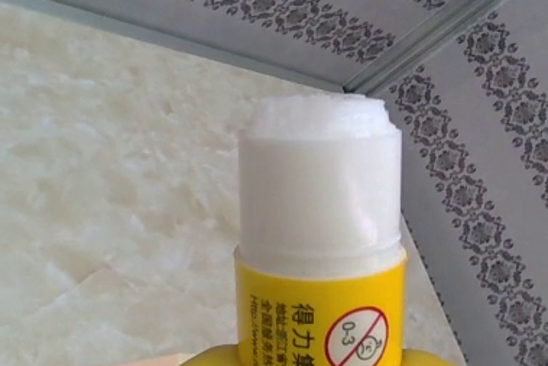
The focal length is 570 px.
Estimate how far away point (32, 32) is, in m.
0.503
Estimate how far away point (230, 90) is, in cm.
67.4
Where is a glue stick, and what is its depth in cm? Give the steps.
Pixel: (320, 256)
Edges: (239, 308), (402, 308)
Size in the image = 402 - 239 = 163 px
True size ≈ 2.3 cm
Depth = focal length · true size / size in the image = 570 · 2.3 / 163 = 8.0 cm
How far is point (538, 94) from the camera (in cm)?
77.1
